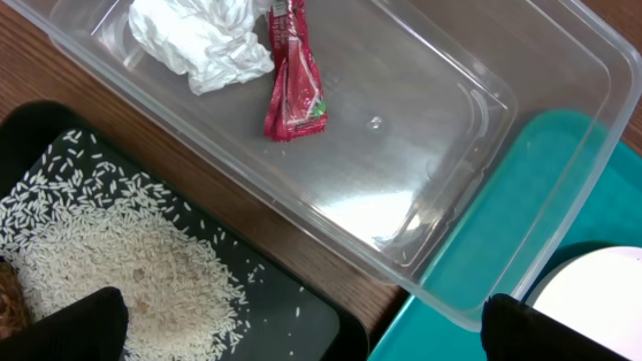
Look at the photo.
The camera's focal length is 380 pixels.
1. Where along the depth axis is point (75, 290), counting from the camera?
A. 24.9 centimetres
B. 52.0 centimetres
A.
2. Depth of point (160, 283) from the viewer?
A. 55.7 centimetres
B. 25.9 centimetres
B.
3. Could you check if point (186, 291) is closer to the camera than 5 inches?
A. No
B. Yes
A.
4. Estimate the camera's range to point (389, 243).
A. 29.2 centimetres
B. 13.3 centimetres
A.
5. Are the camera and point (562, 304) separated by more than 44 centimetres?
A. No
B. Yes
A.
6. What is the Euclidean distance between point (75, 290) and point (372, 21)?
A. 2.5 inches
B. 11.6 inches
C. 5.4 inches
B.
